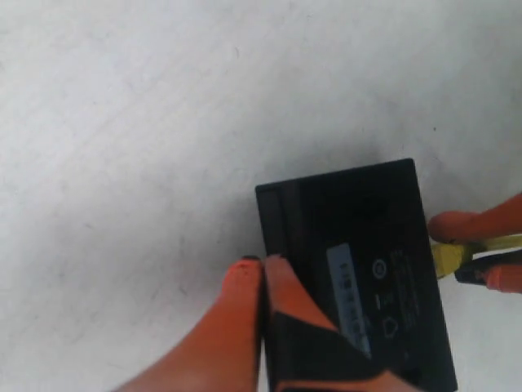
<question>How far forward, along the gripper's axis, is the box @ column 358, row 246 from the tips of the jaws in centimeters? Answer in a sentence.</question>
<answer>The box @ column 358, row 246 lies ahead of the gripper tips, along the gripper axis, by 1.1 centimeters.</answer>
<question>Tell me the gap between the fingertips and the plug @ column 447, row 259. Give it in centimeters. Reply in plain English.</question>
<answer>Straight-line range from the fingertips to the plug @ column 447, row 259: 8.4 centimeters.</answer>
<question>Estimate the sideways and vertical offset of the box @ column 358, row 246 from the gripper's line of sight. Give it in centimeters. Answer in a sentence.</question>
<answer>Depth aside, aligning with the box @ column 358, row 246 needs a move of 3.0 centimeters to the right and 0.7 centimeters up.</answer>
